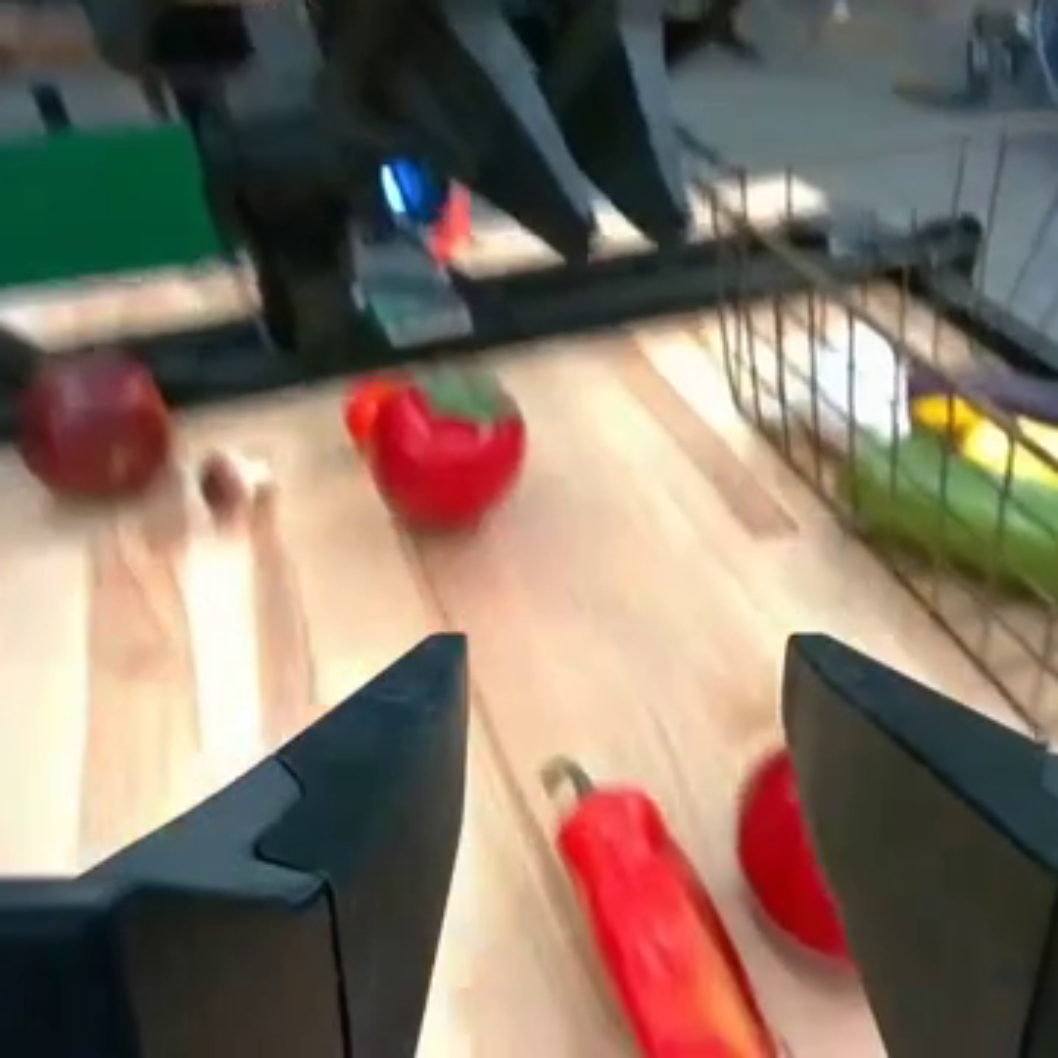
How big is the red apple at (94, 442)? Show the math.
Real span ≈ 6.5 cm
Edge pixels: (94, 357), (94, 498)
Span in pixels = 498 − 357 = 141 px
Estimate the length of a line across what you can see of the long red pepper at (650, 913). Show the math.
Real span ≈ 3.3 cm
Edge pixels: (595, 937), (704, 891)
Span in pixels = √((704 − 595)² + (937 − 891)²) = 118 px
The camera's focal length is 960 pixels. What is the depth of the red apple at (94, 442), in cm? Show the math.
Depth = focal length × real span / span in pixels = 960 × 6.5 / 141 = 44.3 cm
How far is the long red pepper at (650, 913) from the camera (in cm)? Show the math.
Depth = focal length × real span / span in pixels = 960 × 3.3 / 118 = 26.8 cm
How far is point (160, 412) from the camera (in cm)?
44.9
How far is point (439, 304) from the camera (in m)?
0.548
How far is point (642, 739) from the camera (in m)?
0.346
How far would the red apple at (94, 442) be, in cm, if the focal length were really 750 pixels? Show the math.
Depth = focal length × real span / span in pixels = 750 × 6.5 / 141 = 34.6 cm
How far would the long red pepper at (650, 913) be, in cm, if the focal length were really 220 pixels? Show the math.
Depth = focal length × real span / span in pixels = 220 × 3.3 / 118 = 6.2 cm
